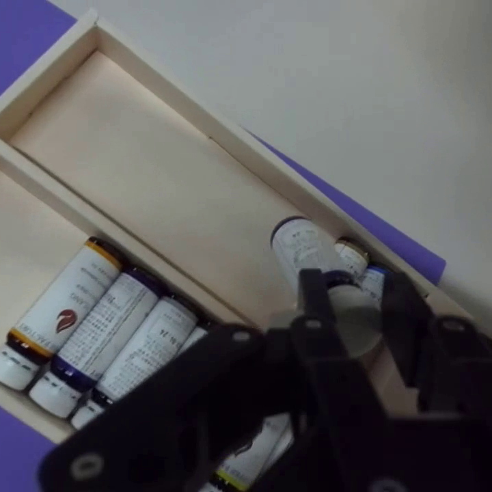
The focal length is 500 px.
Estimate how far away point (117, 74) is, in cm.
28.8
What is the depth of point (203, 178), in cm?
29.5
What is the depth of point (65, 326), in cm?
24.0
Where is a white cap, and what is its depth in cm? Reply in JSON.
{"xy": [12, 370], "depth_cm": 23.0}
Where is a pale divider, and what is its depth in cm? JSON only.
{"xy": [9, 161], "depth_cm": 24.1}
